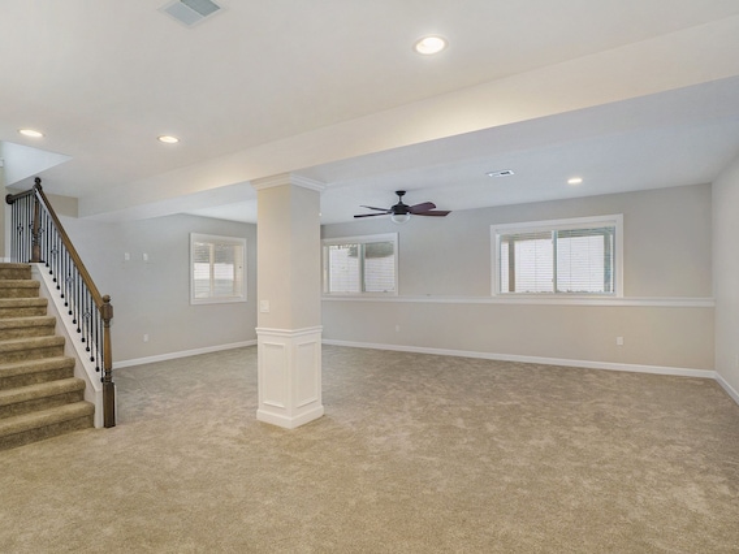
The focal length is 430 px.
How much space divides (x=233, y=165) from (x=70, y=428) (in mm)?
2808

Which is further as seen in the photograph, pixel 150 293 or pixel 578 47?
pixel 150 293

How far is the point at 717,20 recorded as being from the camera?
211cm

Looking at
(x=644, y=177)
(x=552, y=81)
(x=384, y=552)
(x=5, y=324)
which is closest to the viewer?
(x=384, y=552)

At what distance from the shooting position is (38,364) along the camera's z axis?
3.87 metres

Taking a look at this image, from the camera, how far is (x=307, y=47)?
2.32 metres

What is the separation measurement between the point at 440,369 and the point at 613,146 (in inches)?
144

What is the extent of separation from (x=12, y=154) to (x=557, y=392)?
7276 mm

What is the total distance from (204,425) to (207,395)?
3.46 ft

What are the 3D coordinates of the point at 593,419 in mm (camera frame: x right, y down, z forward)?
(2103, 1340, 4098)

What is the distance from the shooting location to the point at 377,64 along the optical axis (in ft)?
8.21

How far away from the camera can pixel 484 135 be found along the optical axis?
2863 millimetres

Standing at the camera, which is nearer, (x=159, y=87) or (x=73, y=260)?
(x=159, y=87)

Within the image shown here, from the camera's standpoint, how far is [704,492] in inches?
107

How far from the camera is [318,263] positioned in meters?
4.18

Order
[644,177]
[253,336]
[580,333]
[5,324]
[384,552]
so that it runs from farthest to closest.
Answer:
[253,336], [580,333], [644,177], [5,324], [384,552]

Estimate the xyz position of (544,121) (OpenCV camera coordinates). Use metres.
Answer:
(1.05, -0.94, 2.63)

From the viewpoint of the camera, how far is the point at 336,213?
7.71 m

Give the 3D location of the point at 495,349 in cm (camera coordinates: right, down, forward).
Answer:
(207, 120, 717)

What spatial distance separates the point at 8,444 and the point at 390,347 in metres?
5.91

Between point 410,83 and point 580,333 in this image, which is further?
point 580,333

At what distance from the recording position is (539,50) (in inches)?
92.9

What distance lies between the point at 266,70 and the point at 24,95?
5.67 feet
